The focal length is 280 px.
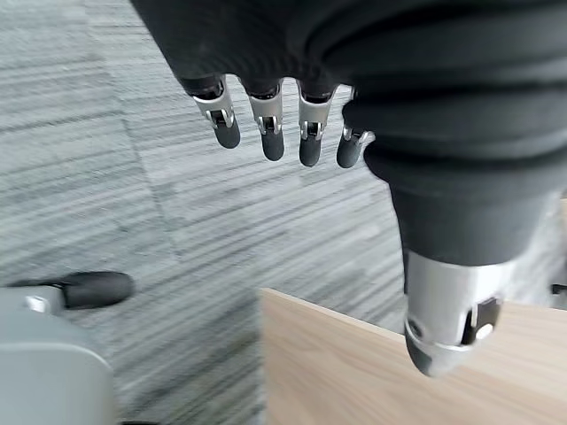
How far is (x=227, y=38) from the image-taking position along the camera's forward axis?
0.229 ft

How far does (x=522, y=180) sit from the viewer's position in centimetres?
5.0

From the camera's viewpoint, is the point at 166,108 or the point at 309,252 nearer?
the point at 166,108

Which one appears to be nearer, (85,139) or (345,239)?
(85,139)

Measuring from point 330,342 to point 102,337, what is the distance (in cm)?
42.7

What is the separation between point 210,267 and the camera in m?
0.623

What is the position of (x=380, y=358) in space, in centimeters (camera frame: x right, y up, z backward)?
(10.7, -15.4, -32.8)

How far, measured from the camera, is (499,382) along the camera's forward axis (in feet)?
0.733

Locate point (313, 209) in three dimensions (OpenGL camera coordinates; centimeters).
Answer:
(6.6, 5.2, -77.3)

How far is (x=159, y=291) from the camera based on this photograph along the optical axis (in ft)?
1.869

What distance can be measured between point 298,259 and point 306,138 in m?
0.585

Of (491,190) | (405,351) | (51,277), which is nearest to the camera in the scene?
(491,190)

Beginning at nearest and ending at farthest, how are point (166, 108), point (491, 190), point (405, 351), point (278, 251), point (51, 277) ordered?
point (491, 190), point (405, 351), point (51, 277), point (166, 108), point (278, 251)

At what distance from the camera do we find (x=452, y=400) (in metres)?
0.256

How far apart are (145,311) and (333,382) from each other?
1.272 feet

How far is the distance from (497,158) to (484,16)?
23mm

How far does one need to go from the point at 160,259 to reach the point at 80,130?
286 millimetres

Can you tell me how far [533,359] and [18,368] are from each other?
0.411m

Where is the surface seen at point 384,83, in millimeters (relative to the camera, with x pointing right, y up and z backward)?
(19, 29, -56)

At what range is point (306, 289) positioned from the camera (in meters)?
0.743

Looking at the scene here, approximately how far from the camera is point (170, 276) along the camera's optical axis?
58.2cm

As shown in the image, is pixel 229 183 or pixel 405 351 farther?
pixel 229 183

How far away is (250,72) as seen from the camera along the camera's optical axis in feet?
0.264
